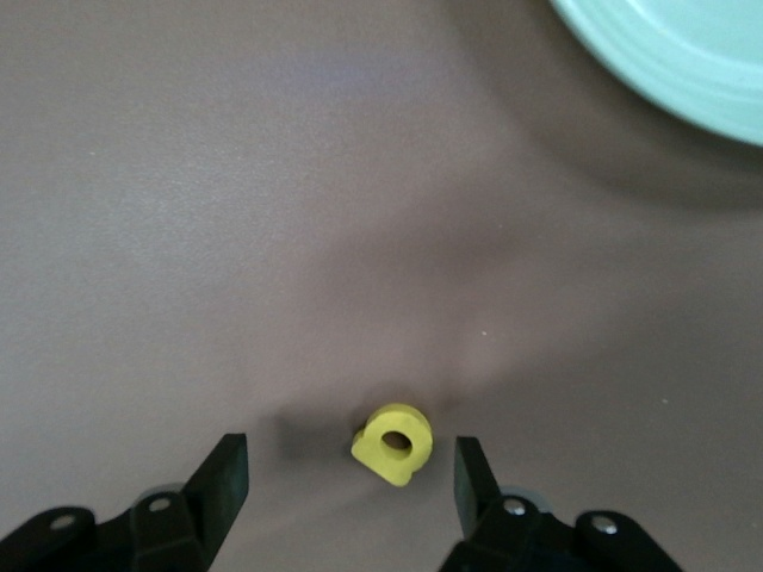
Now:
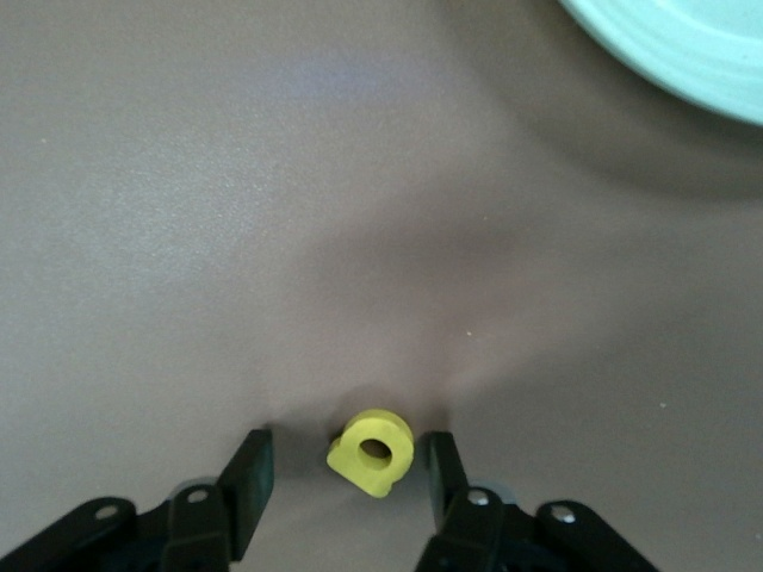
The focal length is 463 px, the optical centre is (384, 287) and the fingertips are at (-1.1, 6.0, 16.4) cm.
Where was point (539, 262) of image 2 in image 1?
[550, 267]
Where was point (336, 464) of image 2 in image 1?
[360, 454]
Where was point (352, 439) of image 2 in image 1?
[375, 431]
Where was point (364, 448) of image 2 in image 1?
[385, 440]
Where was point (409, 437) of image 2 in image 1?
[428, 429]
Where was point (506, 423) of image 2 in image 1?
[518, 417]
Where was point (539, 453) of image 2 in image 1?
[549, 445]
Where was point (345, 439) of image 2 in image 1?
[368, 431]
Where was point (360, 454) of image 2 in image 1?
[383, 446]
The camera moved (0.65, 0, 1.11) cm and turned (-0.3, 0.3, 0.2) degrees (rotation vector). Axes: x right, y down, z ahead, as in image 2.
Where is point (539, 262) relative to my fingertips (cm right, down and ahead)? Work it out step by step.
In image 1: (550, 267)
Lens distortion: small
With the camera's turn undone = (550, 267) rotated by (0.3, -0.3, -0.2) degrees = (547, 264)
Parallax in x = 547 - 539 = 8 px, too small to triangulate
Depth ~ 14.5 cm
Right of the camera = (x - centre x) * depth / focal length = (539 - 384) * 14.5 / 463 = 4.9 cm
Down from the camera = (y - centre y) * depth / focal length = (262 - 287) * 14.5 / 463 = -0.8 cm
Offset = (right, down, depth) - fingertips = (4.9, -0.8, 14.5) - (-1.1, 6.0, 16.4) = (6.0, -6.8, -1.9) cm
Between the fingers? no
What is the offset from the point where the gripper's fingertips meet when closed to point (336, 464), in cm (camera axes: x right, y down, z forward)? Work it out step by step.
In image 1: (360, 454)
Lens distortion: small
With the camera's turn undone = (360, 454) rotated by (0.3, -0.3, -0.2) degrees = (358, 451)
Parallax in x = 358 - 336 = 22 px
Pixels from centre = 358 - 384 = -26 px
Depth = (focal length * move right - pixels from centre * move ahead) / parallax = (463 * 0.65 - (-26) * 1.11) / 22 = (300.95 - (-28.86)) / 22 = 329.81 / 22 = 15.0 cm
Right of the camera = (x - centre x) * depth / focal length = (336 - 384) * 15.0 / 463 = -1.6 cm
Down from the camera = (y - centre y) * depth / focal length = (464 - 287) * 15.0 / 463 = 5.7 cm
Offset = (right, down, depth) - fingertips = (-1.6, 5.7, 15.0) - (-1.1, 6.0, 16.4) = (-0.5, -0.3, -1.4) cm
Between the fingers? yes
